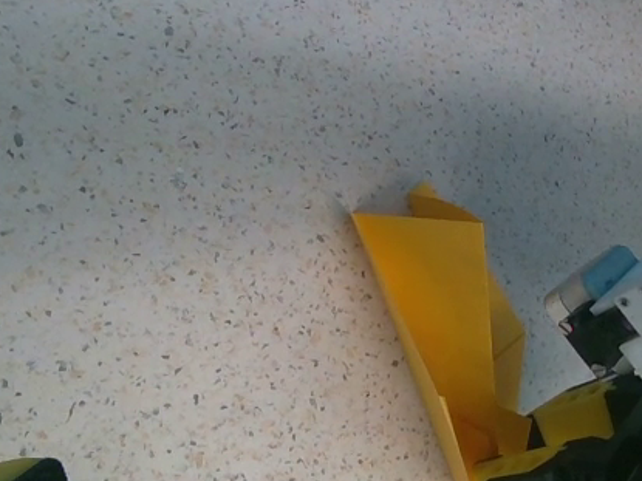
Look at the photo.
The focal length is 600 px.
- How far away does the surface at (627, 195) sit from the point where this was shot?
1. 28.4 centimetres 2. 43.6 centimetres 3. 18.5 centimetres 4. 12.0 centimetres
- 2.
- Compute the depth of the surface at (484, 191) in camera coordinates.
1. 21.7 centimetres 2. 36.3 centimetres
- 2.
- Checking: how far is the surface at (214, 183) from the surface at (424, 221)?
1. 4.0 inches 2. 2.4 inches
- 1.
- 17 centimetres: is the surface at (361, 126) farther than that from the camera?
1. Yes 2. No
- 1.
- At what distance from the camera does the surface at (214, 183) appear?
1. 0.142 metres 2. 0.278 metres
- 2.
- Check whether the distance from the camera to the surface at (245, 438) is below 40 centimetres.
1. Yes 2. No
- 1.
